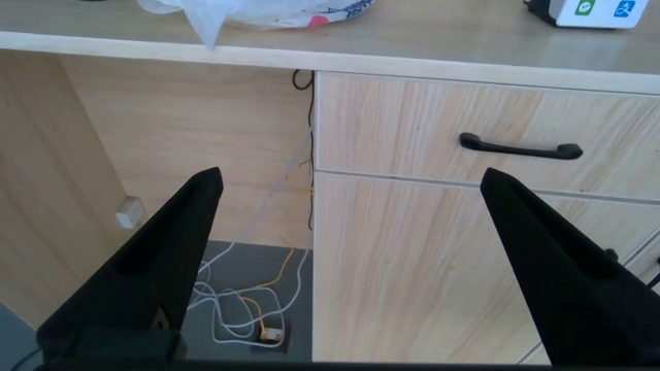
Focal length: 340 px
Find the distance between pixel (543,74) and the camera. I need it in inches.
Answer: 13.2
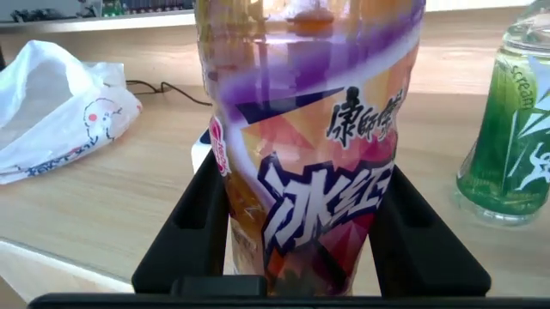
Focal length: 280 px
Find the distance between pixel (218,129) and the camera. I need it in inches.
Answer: 3.1
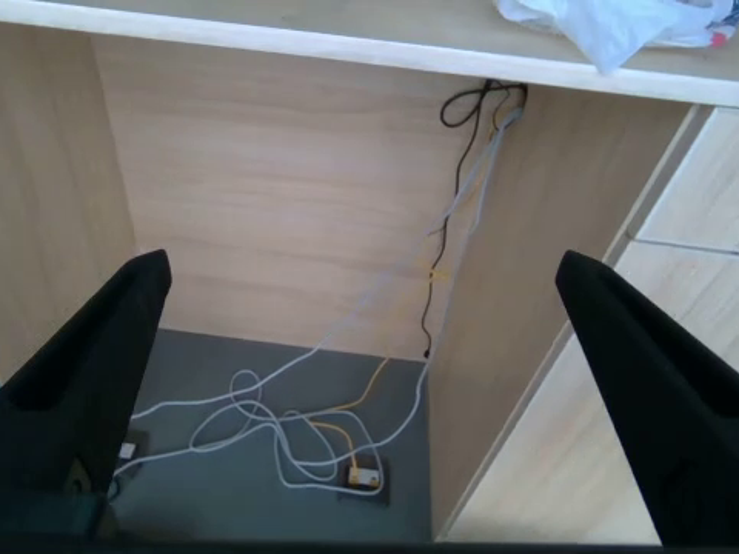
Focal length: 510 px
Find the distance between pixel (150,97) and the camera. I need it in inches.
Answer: 37.2
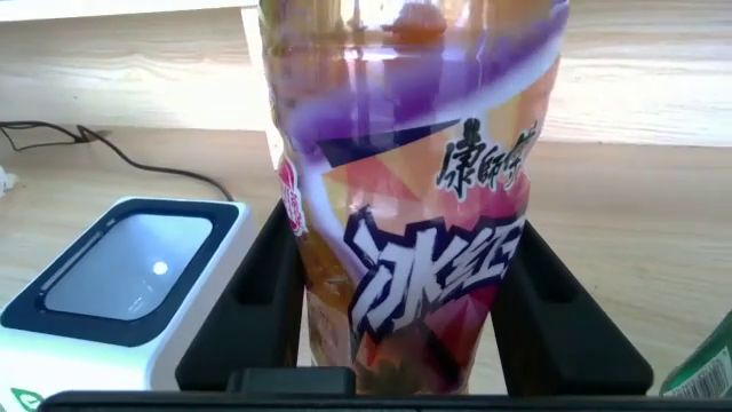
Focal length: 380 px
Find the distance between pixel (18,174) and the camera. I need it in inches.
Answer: 17.9
